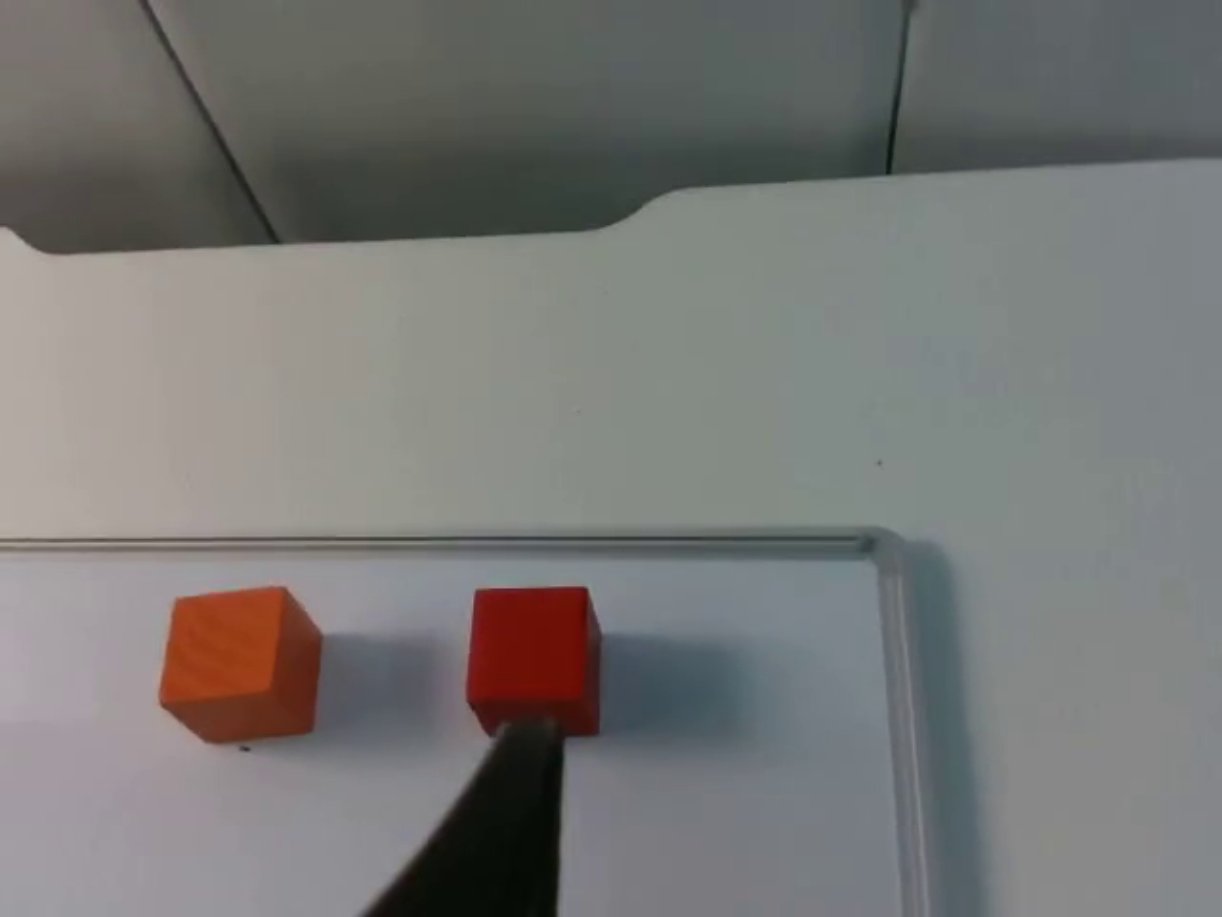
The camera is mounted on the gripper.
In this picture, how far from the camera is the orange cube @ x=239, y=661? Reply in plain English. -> The estimated depth of the orange cube @ x=239, y=661 from the camera is 488 millimetres.
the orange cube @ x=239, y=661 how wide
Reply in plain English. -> From the image, the width of the orange cube @ x=239, y=661 is estimated at 69 millimetres.
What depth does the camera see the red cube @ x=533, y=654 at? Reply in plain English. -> From the viewpoint of this photo, the red cube @ x=533, y=654 is 474 millimetres away.
